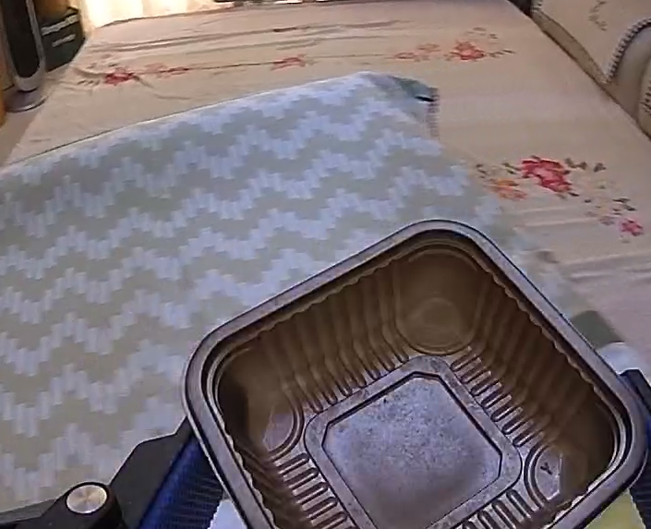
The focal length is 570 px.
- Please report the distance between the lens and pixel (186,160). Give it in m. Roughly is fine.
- Maybe 0.35 m.
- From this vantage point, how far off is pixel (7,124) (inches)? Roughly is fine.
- 76 in, roughly.
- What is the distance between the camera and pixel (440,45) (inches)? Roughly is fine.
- Around 71 in.
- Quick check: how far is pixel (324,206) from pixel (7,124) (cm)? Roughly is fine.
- 211 cm or so.
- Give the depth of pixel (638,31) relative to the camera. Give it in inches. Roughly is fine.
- Roughly 52 in.
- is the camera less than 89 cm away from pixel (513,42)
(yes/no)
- No.
